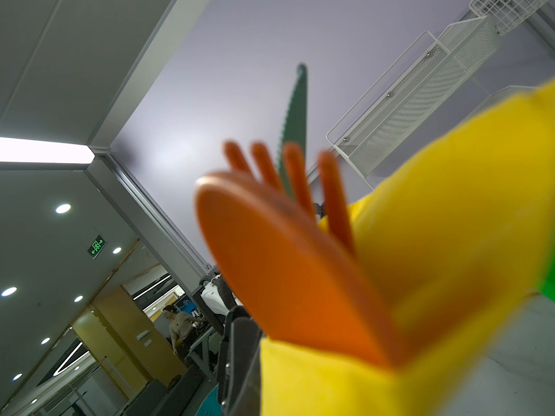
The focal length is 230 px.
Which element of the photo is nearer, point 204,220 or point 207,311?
point 204,220

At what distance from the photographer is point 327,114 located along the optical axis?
0.611 metres

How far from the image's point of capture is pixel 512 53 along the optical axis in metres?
0.493

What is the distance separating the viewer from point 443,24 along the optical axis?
1.684ft

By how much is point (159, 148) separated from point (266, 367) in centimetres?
81.1

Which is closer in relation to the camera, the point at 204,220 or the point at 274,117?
the point at 204,220

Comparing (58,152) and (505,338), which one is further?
(58,152)

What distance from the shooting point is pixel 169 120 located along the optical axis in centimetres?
73.5

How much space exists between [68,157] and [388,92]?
840mm

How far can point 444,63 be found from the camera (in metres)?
0.414

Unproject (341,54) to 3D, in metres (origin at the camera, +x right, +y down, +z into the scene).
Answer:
(0.166, -0.367, 0.581)

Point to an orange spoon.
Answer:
(283, 269)

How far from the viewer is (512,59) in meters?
0.494

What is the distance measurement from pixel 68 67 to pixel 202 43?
4.746ft

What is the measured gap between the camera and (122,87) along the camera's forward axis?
3.190 ft

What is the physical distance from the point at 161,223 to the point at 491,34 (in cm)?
90.9

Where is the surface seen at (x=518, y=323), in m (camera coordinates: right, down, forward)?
(0.370, 0.165, 0.345)

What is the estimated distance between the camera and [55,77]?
150.9 cm
